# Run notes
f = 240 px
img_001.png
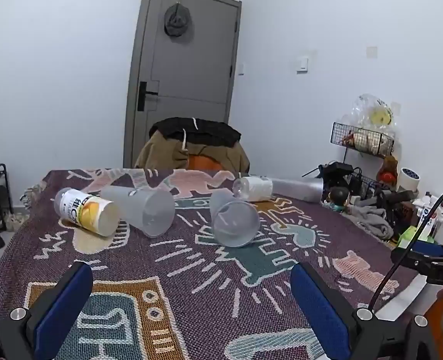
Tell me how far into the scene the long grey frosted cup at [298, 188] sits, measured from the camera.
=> Roughly 0.71m.
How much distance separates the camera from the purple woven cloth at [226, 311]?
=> Roughly 0.26m.
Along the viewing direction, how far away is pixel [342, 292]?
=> Roughly 0.32m.
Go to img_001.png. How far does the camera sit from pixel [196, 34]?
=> Roughly 1.70m.
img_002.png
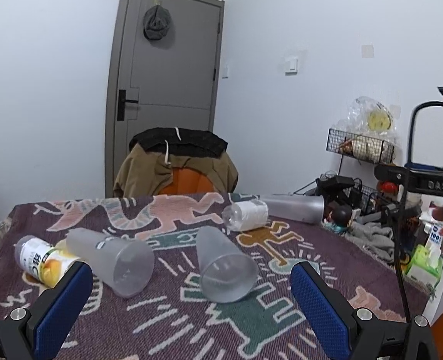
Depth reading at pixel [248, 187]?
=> Roughly 1.62m.
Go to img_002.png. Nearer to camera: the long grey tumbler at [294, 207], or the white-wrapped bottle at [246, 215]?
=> The white-wrapped bottle.
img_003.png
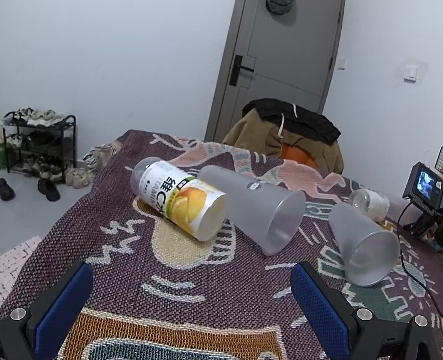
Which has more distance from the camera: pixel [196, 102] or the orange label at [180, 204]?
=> Pixel [196, 102].
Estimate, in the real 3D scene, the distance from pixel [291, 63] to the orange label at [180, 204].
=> Roughly 1.72m.
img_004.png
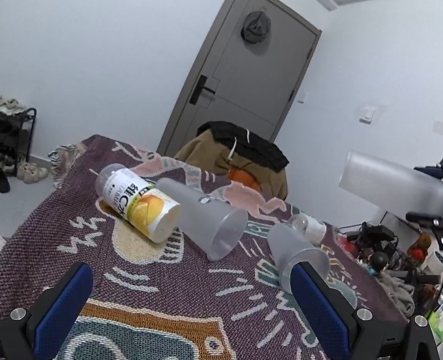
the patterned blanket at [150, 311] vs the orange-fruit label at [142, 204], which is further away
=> The orange-fruit label.
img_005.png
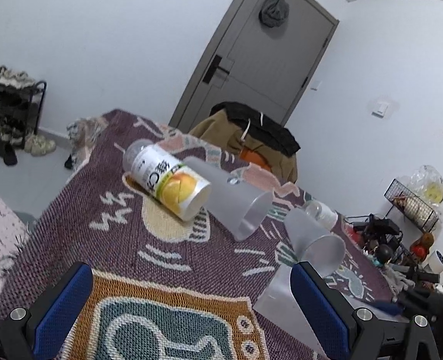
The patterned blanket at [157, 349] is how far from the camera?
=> Roughly 0.14m.
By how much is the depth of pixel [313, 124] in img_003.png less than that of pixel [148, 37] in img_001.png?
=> 0.44m.
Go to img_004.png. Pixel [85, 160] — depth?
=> Roughly 0.36m.
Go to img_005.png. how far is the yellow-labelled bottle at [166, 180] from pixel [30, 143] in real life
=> Roughly 1.63m.
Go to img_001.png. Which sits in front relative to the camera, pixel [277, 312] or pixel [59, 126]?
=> Pixel [277, 312].
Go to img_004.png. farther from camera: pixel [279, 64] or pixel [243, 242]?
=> Pixel [279, 64].
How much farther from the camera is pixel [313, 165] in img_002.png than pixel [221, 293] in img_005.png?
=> 0.91m.
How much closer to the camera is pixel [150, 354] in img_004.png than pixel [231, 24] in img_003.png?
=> 1.27m.
